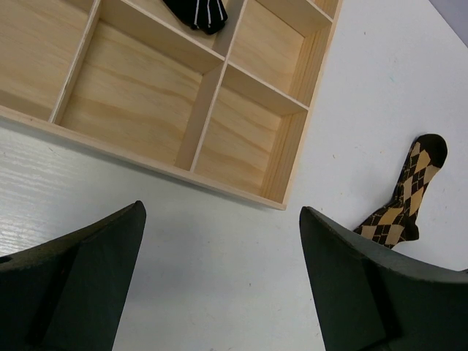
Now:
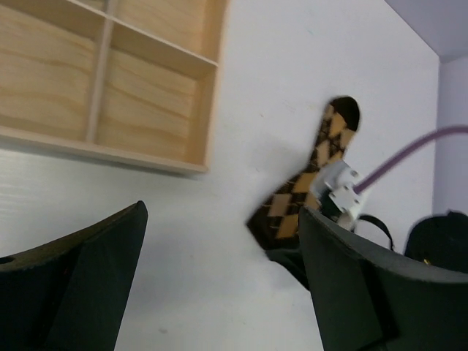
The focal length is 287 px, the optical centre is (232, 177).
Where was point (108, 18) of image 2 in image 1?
[225, 61]
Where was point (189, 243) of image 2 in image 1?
[249, 271]
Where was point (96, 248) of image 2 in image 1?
on the gripper
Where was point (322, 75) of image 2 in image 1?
[397, 122]
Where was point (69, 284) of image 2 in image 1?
on the gripper
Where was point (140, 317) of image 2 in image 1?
[196, 335]
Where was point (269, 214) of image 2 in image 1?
hidden
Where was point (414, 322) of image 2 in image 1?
on the gripper
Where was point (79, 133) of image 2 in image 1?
[175, 157]
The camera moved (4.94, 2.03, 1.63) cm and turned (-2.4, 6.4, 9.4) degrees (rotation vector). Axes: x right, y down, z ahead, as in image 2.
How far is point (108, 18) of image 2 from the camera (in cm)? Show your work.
In image 1: (225, 61)
Lens distortion: small
Without the rotation = (225, 61) rotated by (2.4, -6.4, -9.4) degrees = (172, 51)
Shift in x = 172 - 108 = 64 px
Pixels from centre = 172 - 232 = -60 px
Depth = (focal length * move right - pixels from centre * move ahead) / shift = (287 * 4.94 - (-60) * 1.63) / 64 = (1417.78 - (-97.8)) / 64 = 1515.58 / 64 = 23.7 cm
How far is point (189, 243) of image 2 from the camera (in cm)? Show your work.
In image 1: (249, 271)
Lens distortion: small
Without the rotation = (249, 271) rotated by (2.4, -6.4, -9.4) degrees = (231, 256)
Shift in x = 231 - 189 = 42 px
Pixels from centre = 231 - 232 = -1 px
Depth = (focal length * move right - pixels from centre * move ahead) / shift = (287 * 4.94 - (-1) * 1.63) / 42 = (1417.78 - (-1.63)) / 42 = 1419.41 / 42 = 33.8 cm
